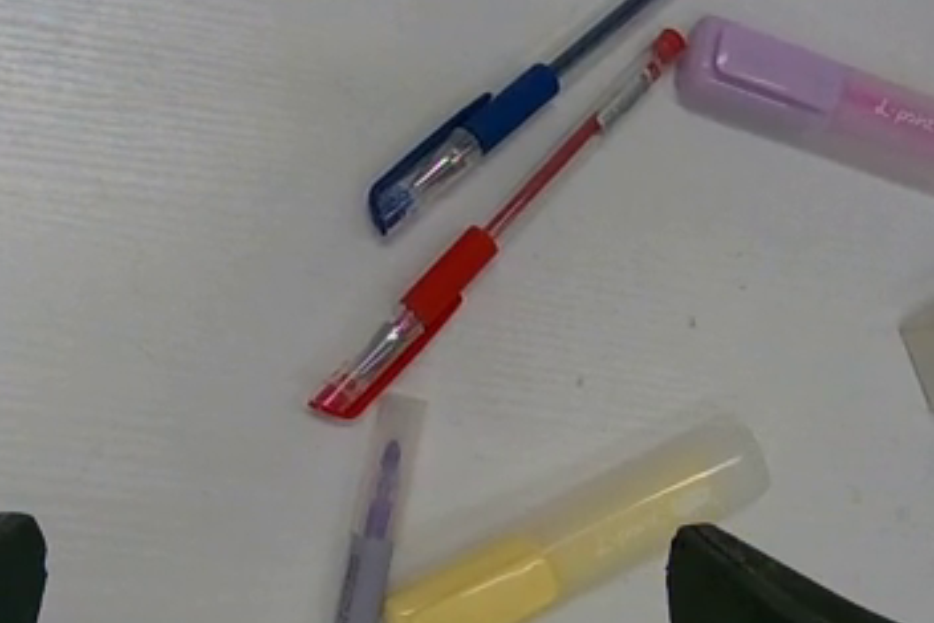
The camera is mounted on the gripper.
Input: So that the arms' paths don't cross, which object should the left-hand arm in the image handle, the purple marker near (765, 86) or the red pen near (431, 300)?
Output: the red pen
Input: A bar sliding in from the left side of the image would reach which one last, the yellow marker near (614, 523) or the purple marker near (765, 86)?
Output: the purple marker
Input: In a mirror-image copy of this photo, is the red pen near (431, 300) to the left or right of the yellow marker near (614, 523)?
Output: right
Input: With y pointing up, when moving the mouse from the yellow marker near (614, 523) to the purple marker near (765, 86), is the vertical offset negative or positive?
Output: positive
